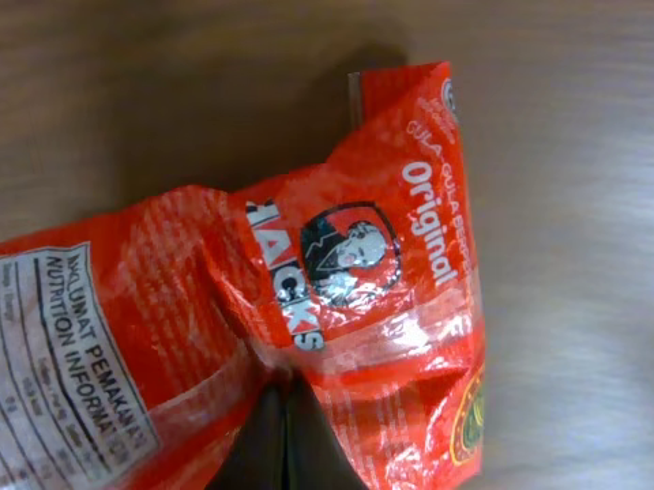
Please give distance of point x=146, y=370 from point x=551, y=169. Give it in centimeters. Round it. Reply in plain English.
=> The 3D distance between point x=146, y=370 and point x=551, y=169 comes to 10 cm.
What's the depth to point x=146, y=370, in centimeters? Round it. Reply in plain English.
=> From the lens, point x=146, y=370 is about 9 cm away.
How far away does point x=277, y=296 sit from the point where this was shot, in centimeters? Round it. Reply in plain English.
=> The z-distance from the camera to point x=277, y=296 is 9 cm.
